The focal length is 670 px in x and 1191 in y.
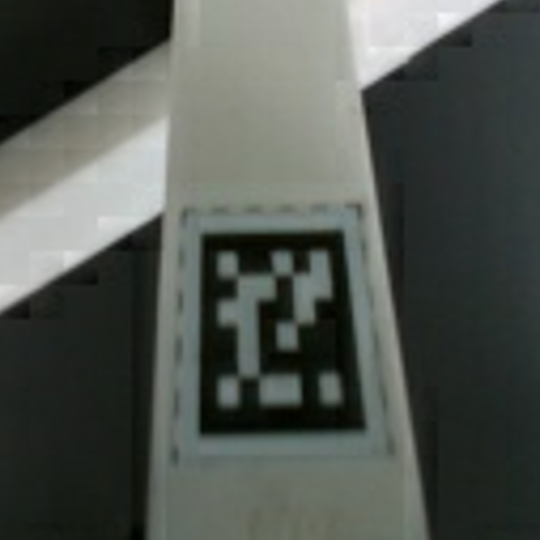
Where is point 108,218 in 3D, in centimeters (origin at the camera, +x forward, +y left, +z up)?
(23.6, 5.7, 1.0)

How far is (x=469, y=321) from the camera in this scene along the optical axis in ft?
1.081

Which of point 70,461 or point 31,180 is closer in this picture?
point 31,180

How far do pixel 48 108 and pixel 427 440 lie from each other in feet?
0.699

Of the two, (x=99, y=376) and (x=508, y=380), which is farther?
(x=508, y=380)

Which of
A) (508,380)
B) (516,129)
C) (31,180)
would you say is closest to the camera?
(31,180)

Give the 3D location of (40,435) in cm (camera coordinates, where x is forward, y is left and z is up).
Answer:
(30.6, 10.5, -4.3)

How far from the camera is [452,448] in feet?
1.185

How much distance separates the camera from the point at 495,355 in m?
0.341

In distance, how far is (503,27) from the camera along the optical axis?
0.901 feet

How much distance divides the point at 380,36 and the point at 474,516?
21.0 centimetres

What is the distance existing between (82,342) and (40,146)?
65 millimetres

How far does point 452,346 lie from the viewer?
0.333 metres

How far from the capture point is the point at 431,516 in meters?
0.378

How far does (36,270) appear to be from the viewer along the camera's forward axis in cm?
23.7

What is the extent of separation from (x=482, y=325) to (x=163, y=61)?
0.178 metres

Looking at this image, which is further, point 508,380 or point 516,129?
point 508,380

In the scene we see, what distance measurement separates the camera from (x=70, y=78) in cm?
24.6

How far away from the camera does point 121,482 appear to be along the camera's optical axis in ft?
1.067

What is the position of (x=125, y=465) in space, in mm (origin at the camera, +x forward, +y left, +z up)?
(321, 70, -53)

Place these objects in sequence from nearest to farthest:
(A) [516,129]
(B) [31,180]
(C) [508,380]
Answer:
(B) [31,180]
(A) [516,129]
(C) [508,380]

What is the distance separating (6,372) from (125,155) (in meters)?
0.100

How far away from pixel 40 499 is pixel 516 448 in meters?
0.248
